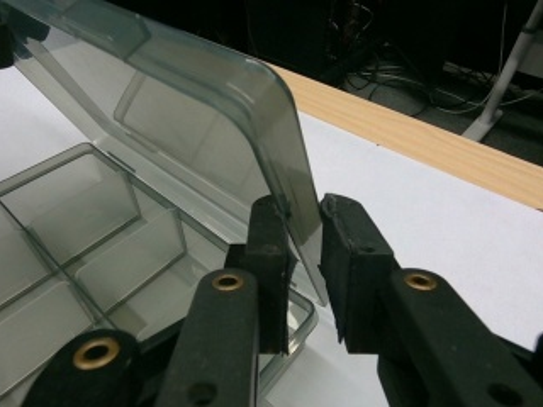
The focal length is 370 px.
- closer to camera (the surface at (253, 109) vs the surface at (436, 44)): surface at (253, 109)
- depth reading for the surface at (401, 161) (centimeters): 30.8
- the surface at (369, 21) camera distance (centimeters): 176.6
